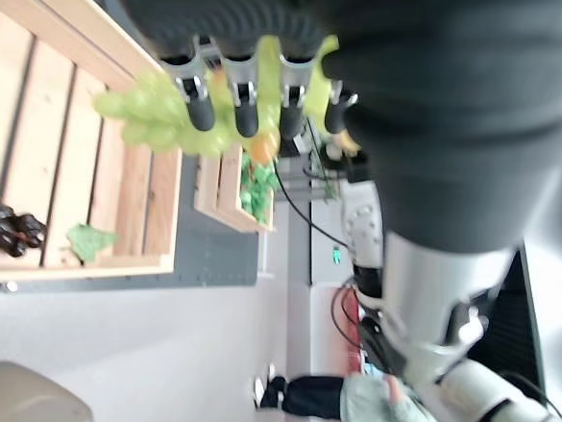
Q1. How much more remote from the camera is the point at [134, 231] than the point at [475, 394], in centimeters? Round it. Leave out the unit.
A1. 14

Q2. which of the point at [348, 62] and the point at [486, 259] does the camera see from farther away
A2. point at [486, 259]

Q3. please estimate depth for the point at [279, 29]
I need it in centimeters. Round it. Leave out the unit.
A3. 7

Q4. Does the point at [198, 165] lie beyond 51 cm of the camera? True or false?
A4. true

